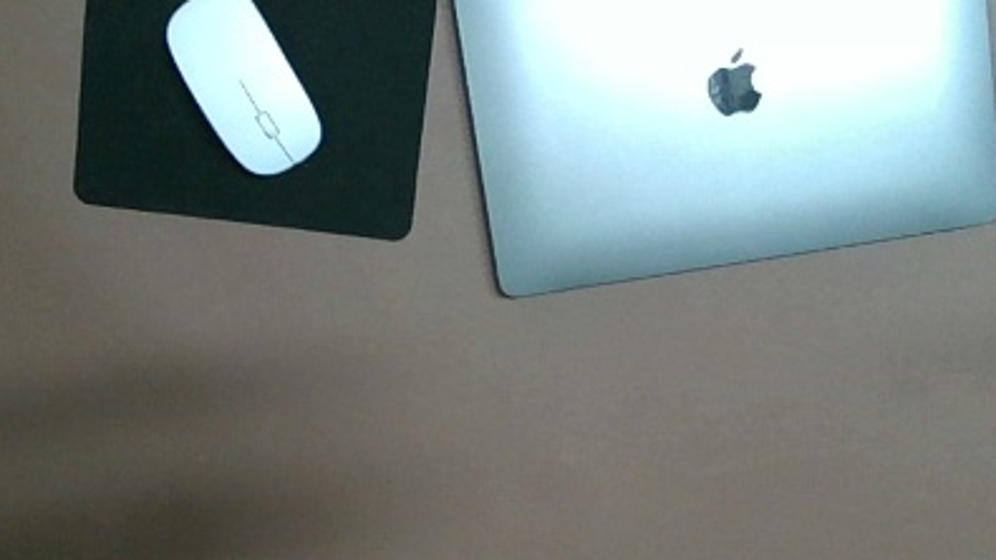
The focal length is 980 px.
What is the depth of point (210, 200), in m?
0.592
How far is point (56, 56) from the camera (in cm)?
58.3
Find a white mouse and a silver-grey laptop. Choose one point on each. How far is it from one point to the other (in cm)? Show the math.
White mouse: pixel (225, 51), depth ~ 56.3 cm
Silver-grey laptop: pixel (735, 76), depth ~ 57.0 cm
Offset in the image plane ~ 29.6 cm
Depth offset = 57.0 - 56.3 = 0.7 cm
Total distance = sqrt(offset in the image plane**2 + depth offset**2) = sqrt(29.6**2 + 0.7**2) = 29.6 cm
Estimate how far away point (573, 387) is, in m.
0.604
